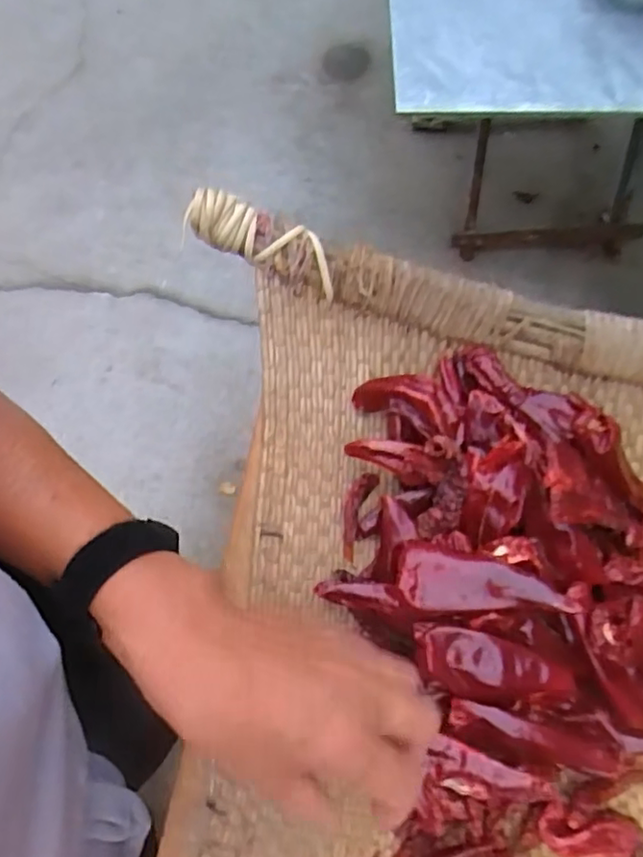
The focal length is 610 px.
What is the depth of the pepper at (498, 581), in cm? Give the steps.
Edge pixels: (397, 572), (581, 611)
True span ≈ 10.3 cm
Apparent span = √((581 − 397)² + (611 − 572)²) = 188 px
Distance = focal length × true span / apparent span = 610 × 10.3 / 188 = 33.4 cm
